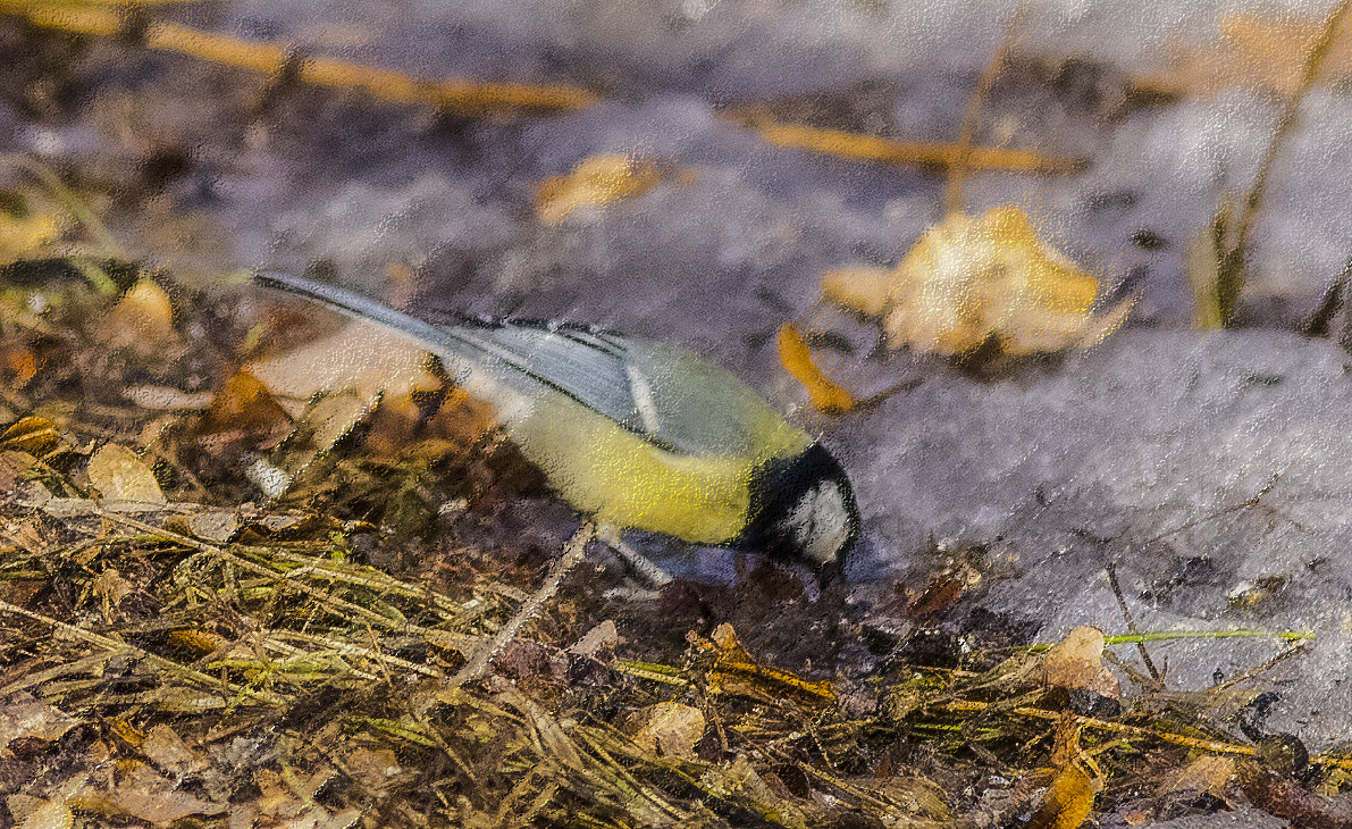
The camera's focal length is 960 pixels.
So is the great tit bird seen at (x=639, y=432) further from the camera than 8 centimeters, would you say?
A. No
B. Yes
B
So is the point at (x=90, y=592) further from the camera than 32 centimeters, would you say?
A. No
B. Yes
A
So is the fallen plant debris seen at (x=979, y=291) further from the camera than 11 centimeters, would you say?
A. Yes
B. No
A
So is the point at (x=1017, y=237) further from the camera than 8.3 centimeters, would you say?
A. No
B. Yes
B
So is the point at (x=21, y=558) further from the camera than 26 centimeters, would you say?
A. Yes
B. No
B
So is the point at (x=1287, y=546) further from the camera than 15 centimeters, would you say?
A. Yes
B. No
A
